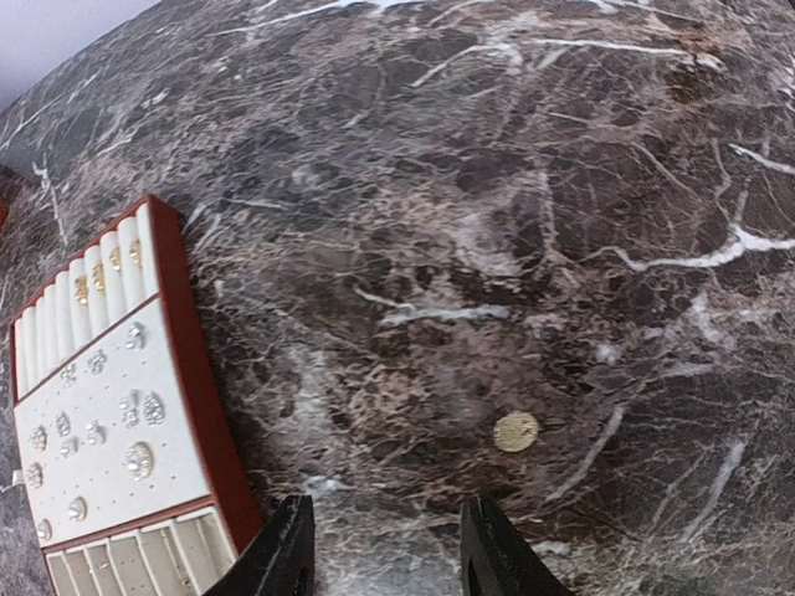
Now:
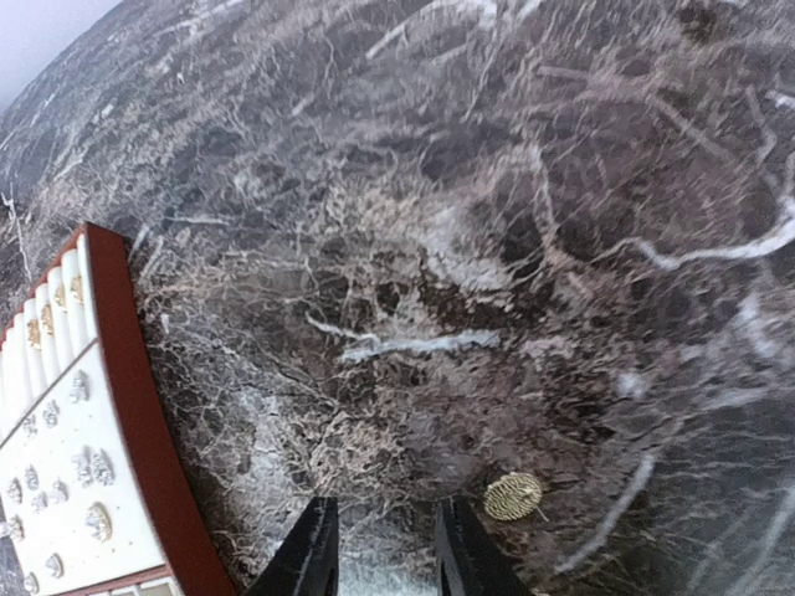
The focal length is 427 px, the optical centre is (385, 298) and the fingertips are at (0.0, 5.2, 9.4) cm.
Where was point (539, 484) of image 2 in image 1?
[535, 423]
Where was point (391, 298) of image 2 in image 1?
[426, 277]
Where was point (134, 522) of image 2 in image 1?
[181, 457]
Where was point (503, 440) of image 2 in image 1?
[509, 389]
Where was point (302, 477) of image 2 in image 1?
[341, 418]
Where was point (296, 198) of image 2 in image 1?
[349, 193]
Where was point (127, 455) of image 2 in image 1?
[182, 395]
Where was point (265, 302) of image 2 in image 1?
[318, 274]
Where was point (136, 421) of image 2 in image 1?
[190, 368]
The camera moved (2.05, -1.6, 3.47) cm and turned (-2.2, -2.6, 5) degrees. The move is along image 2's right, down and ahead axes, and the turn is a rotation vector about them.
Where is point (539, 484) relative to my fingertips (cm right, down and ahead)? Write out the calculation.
Match in image 1: (535, 423)
Lens distortion: too large to triangulate
Depth ≈ 10.2 cm
Right of the camera ≈ 4.1 cm
Down from the camera ≈ 5.0 cm
Offset = (right, down, depth) − fingertips = (4.1, 5.0, 10.2) − (0.0, 5.2, 9.4) = (4.1, -0.2, 0.8) cm
Between the fingers? maybe
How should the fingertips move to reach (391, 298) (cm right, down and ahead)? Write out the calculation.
Match in image 1: (426, 277)
Lens distortion: small
Without the rotation = (426, 277) rotated by (2.2, 2.6, -5) degrees = (443, 256)
Shift in x = 443 − 391 = 52 px
Pixels from centre = 443 − 385 = 58 px
Depth = (focal length × move right − pixels from centre × move ahead) / shift = (427 × 2.05 − 58 × 3.47) / 52 = (875.35 − 201.26) / 52 = 674.09 / 52 = 13.0 cm
Right of the camera = (x − centre x) × depth / focal length = (391 − 385) × 13.0 / 427 = 0.2 cm
Down from the camera = (y − centre y) × depth / focal length = (298 − 298) × 13.0 / 427 = 0.0 cm
Offset = (right, down, depth) − fingertips = (0.2, 0.0, 13.0) − (0.0, 5.2, 9.4) = (0.2, -5.2, 3.6) cm
Between the fingers? no
